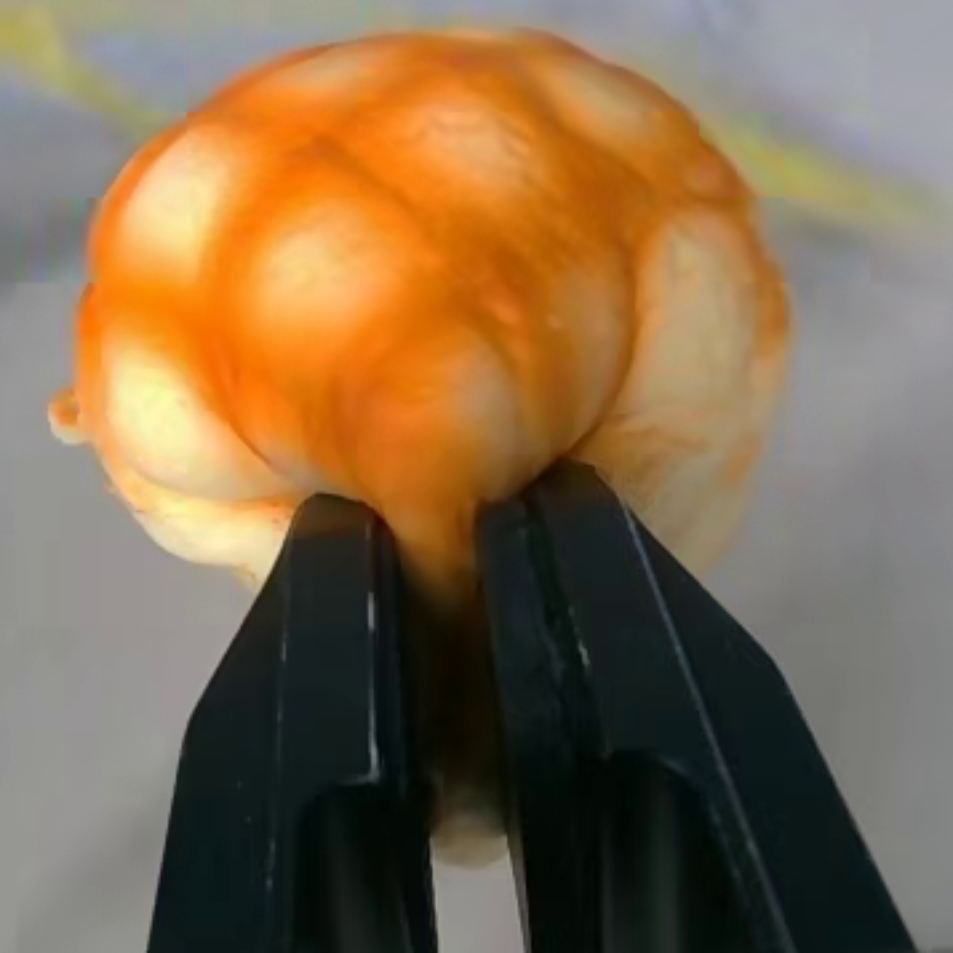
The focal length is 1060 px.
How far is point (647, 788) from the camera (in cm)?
6.1
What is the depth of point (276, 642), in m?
0.071
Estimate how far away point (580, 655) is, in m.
0.066
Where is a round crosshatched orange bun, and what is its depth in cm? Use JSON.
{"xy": [425, 265], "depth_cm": 7.8}
